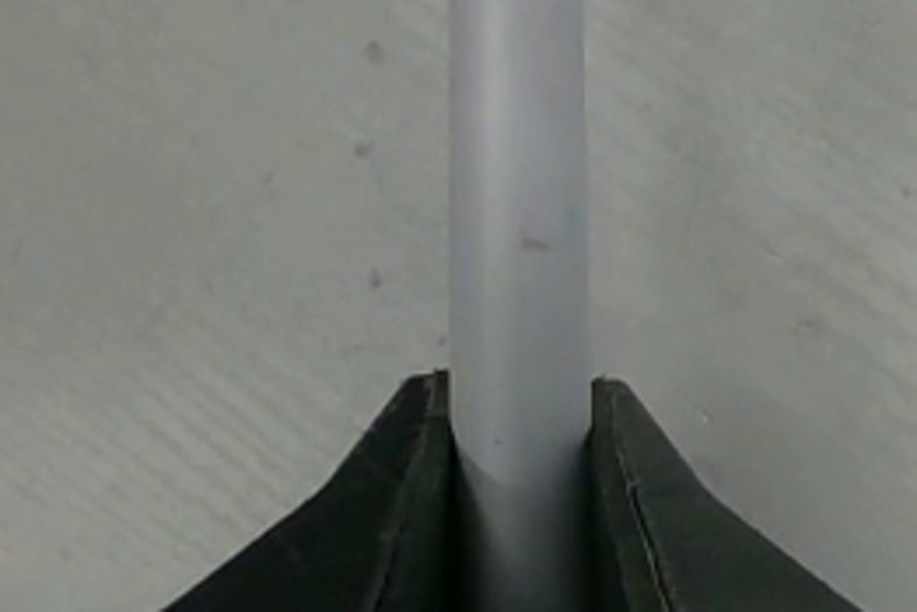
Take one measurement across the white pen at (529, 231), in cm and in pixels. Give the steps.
Actual size ≈ 1.3 cm
Edges: (451, 233), (587, 231)
Size in pixels = √((587 − 451)² + (233 − 231)²) = 136 px
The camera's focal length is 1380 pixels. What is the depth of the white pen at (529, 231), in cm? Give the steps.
Depth = focal length × actual size ÷ size in pixels = 1380 × 1.3 ÷ 136 = 13.2 cm
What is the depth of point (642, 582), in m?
0.091
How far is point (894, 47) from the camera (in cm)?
20.0
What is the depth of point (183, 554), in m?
0.205
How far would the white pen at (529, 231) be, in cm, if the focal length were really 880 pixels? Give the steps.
Depth = focal length × actual size ÷ size in pixels = 880 × 1.3 ÷ 136 = 8.4 cm
